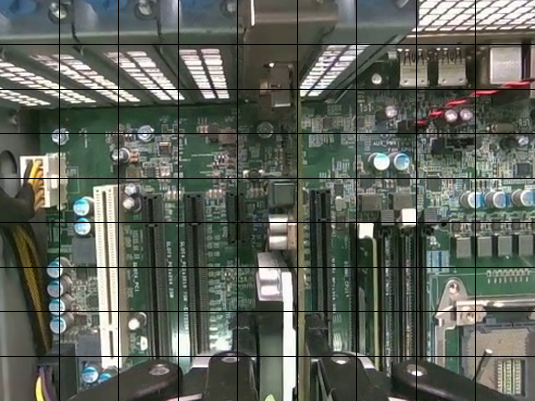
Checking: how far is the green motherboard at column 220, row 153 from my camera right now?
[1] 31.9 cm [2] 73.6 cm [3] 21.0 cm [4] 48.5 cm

[3]

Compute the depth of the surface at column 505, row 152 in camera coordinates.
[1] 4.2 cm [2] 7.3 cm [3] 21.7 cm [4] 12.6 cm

[3]

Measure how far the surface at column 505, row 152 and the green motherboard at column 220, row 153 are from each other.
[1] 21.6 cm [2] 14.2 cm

[2]

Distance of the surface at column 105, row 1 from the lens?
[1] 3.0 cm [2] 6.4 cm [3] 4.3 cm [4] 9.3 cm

[4]

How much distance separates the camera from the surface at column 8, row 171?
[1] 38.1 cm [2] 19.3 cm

[2]

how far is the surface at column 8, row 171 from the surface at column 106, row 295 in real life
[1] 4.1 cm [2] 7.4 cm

[2]

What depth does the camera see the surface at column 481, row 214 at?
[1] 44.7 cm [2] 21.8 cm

[2]

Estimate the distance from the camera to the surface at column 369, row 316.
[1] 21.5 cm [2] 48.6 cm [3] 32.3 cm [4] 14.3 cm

[1]

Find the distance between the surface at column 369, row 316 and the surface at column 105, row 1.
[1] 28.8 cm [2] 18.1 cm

[2]

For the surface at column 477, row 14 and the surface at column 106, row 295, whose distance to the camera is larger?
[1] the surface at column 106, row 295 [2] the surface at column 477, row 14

[1]

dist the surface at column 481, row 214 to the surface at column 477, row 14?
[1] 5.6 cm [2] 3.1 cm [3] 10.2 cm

[3]

